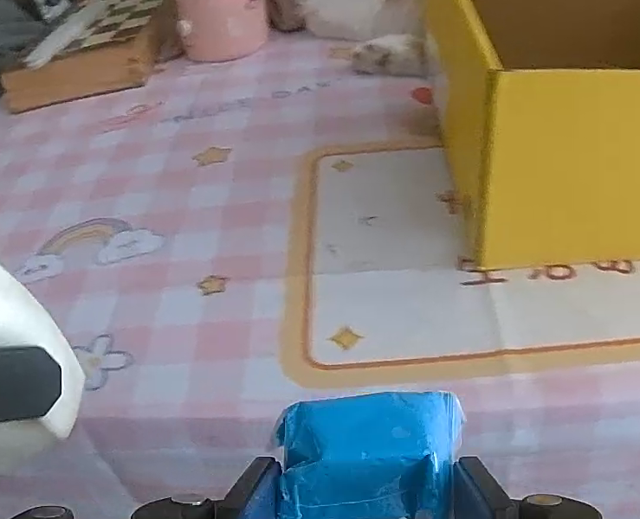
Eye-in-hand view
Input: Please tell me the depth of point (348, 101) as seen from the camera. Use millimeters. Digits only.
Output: 498
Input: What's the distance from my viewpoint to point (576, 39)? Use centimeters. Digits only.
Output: 44.7
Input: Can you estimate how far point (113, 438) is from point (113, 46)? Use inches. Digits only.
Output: 15.9
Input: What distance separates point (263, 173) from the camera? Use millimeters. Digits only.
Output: 429
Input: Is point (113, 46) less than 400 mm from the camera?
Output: No.
